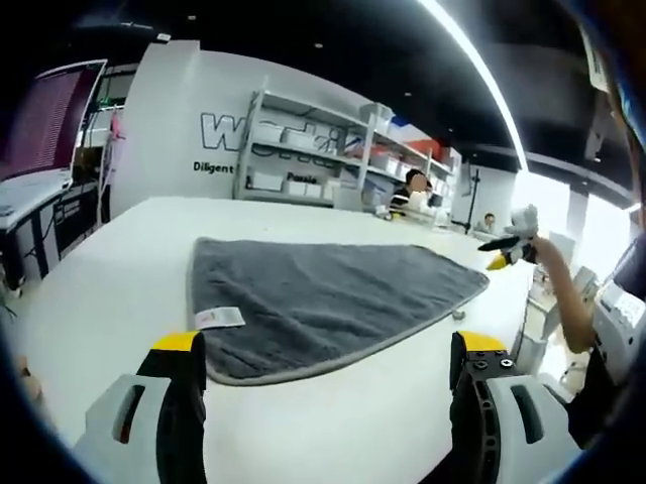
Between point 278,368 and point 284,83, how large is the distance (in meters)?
3.293

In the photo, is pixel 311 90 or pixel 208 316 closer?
pixel 208 316

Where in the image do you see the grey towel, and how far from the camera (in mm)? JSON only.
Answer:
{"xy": [323, 297], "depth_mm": 281}

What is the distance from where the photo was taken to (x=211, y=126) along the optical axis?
2.079 metres

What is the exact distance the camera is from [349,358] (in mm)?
181

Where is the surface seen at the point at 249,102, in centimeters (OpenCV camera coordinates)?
(-101.2, -184.5, 222.9)

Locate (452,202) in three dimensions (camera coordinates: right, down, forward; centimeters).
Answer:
(326.8, -106.6, 481.1)

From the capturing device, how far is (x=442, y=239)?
1068 millimetres

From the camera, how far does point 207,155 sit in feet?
7.178

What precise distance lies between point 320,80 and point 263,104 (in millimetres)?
1124

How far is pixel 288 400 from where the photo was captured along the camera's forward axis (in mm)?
126

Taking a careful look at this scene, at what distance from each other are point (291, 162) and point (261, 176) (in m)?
0.639

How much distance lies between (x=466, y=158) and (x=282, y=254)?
675.1 cm

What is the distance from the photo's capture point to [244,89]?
6.945 ft

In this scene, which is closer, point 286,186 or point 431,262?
point 431,262

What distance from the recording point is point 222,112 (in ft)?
6.856

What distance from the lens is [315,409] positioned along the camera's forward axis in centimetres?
12.2

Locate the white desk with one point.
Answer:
(111, 292)

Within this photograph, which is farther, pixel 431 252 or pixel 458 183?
pixel 458 183
